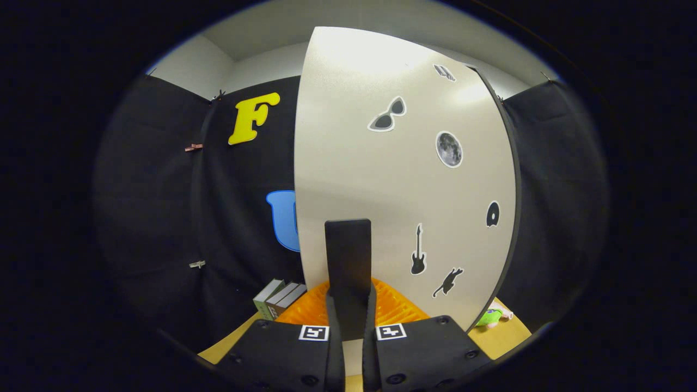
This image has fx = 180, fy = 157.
### distance from camera to the surface at (282, 247) in m? A rough figure will do. Format: JSON
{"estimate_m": 0.69}

### Depth estimate for the surface at (230, 297), please. Answer in m. A rough figure will do. Format: JSON
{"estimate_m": 0.69}

### Does the surface at (225, 155) appear closer to the camera than the surface at (362, 138) in this picture? Format: JSON
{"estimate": false}

### In this picture, how far from the camera is the surface at (282, 177) in m? A rough figure will do. Format: JSON
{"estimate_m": 0.69}

### the depth at the surface at (270, 200) in m? A rough figure will do. Format: JSON
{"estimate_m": 0.68}

### please estimate depth for the surface at (268, 246)
Answer in m. A rough figure will do. Format: JSON
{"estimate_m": 0.69}

### Quick check: how far is the surface at (282, 247) from the surface at (225, 155) in m? A rough figure will do. Format: JSON
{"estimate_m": 0.58}

